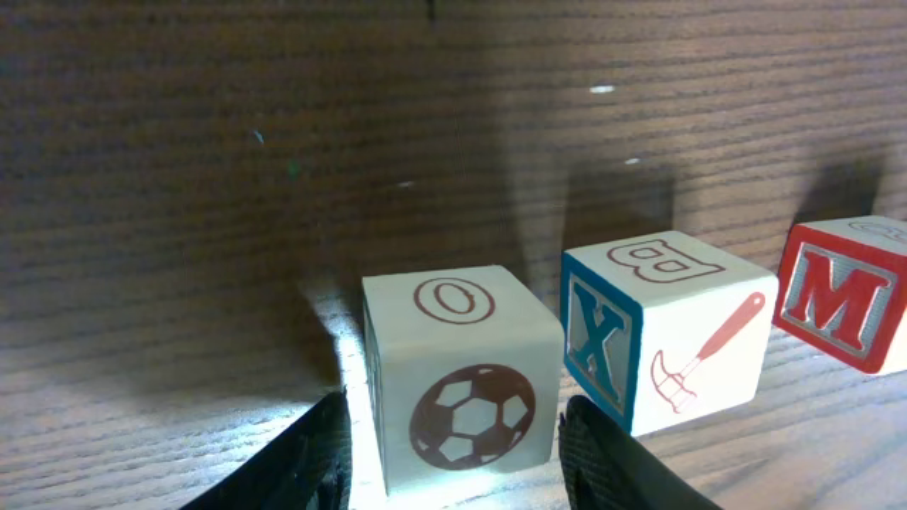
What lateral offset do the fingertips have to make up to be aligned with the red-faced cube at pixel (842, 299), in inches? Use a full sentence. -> Centering the tool tip on the red-faced cube at pixel (842, 299) calls for a sideways translation of 3.8 in to the right.
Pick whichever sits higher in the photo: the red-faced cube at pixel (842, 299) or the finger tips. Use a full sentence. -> In the photo, the red-faced cube at pixel (842, 299) appears higher than the finger tips.
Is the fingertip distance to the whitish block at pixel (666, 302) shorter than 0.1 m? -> Yep
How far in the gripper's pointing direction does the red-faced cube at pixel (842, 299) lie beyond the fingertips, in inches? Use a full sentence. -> Along where the gripper points, the separation between its tips and the red-faced cube at pixel (842, 299) is 1.0 in.
